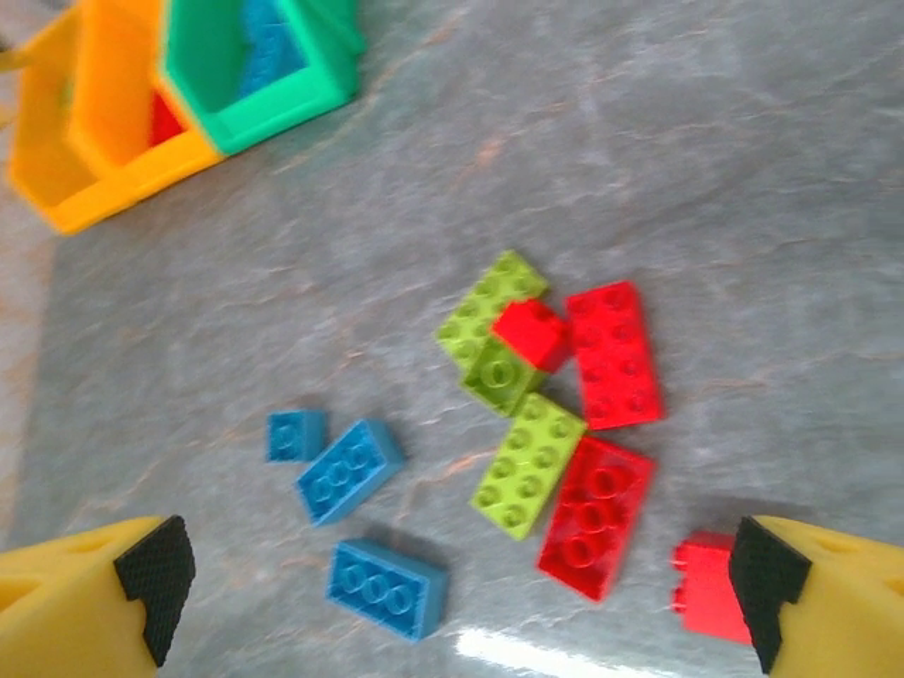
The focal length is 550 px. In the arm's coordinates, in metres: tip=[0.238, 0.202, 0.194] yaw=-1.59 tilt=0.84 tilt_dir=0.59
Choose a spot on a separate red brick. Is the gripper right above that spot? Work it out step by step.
Separate red brick: at (711, 586)
Spot straight below the gripper: (680, 482)
Error right in the image ≈ 0.015 m
Error up in the image ≈ -0.036 m
Image right, in the arm's axes = (cos(yaw), sin(yaw)) = (cos(-1.59), sin(-1.59)) = (-0.019, -1.000)
Image up, in the arm's axes = (-sin(yaw), cos(yaw)) = (1.000, -0.019)
Move = error right · image right + error up · image up = 0.015 · (-0.019, -1.000) + (-0.036) · (1.000, -0.019) = (-0.036, -0.014) m
Goal = tip + move = (0.238, 0.202) + (-0.036, -0.014) = (0.202, 0.188) m
Length of the move = √((-0.036)² + (-0.014)²) = 0.039 m
Lined up (within 0.02 m)? 0.039 ≥ 0.02, so no
